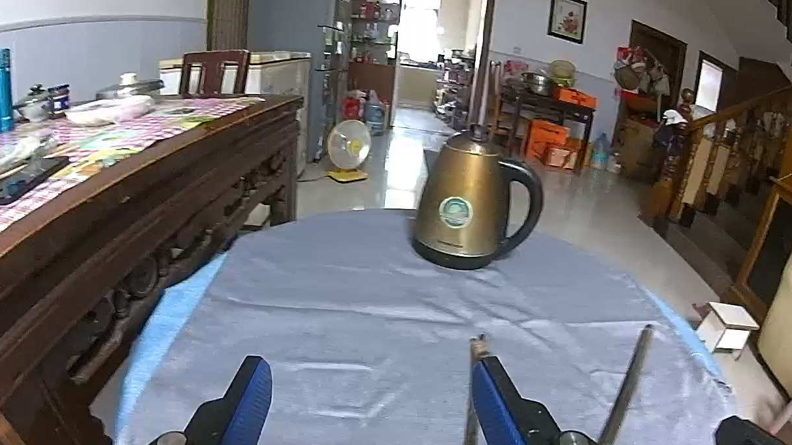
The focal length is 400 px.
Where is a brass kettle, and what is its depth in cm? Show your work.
Location: (465, 203)
Opposite edges: (429, 260), (510, 159)
Span in pixels = √((510 - 429)² + (260 - 159)²) = 129 px
Actual span ≈ 21.9 cm
Depth = focal length · actual span / span in pixels = 400 · 21.9 / 129 = 67.9 cm
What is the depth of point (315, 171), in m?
2.936
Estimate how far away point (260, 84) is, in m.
1.639
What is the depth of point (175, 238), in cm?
53.5
